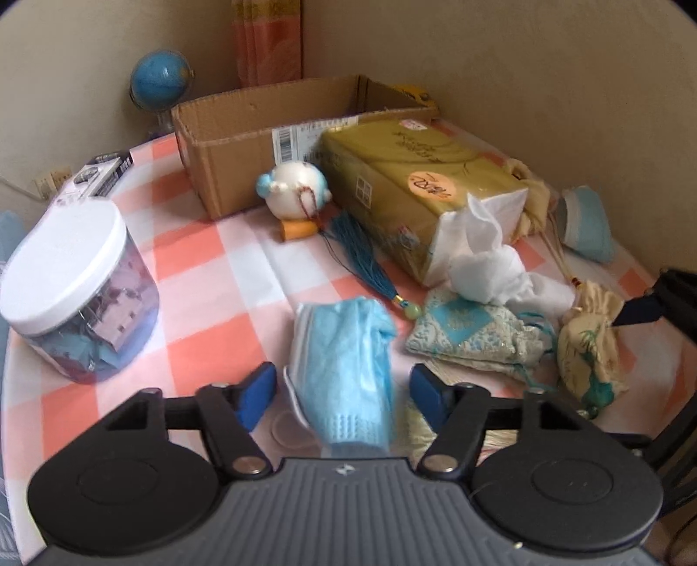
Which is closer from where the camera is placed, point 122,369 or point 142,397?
point 142,397

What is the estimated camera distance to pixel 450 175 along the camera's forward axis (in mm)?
188

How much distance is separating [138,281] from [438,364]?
18.3 centimetres

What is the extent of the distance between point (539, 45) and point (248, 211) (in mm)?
381

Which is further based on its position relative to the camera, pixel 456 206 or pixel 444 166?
pixel 444 166

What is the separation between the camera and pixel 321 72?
68.8 cm

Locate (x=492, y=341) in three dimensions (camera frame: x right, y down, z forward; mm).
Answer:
(77, 26, 158)

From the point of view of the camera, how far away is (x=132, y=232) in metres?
0.242

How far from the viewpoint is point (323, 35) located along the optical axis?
1.974 ft

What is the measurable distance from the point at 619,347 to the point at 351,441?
0.210 meters

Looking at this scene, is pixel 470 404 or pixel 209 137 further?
pixel 209 137

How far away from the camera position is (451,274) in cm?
18.2

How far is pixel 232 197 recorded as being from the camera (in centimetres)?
23.5

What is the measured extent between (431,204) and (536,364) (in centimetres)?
10.7

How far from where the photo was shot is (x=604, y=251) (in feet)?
0.721

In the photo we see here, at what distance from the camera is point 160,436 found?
2.53 inches

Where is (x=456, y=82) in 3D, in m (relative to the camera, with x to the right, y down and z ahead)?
(0.162, -0.310, 0.385)
